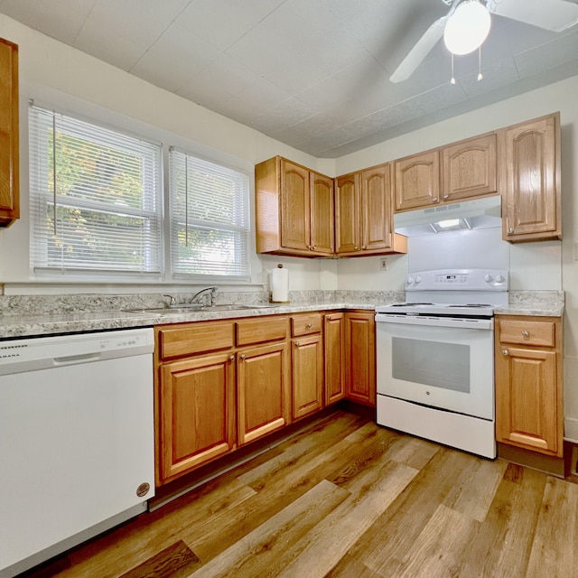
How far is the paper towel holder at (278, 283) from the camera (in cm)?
284.4
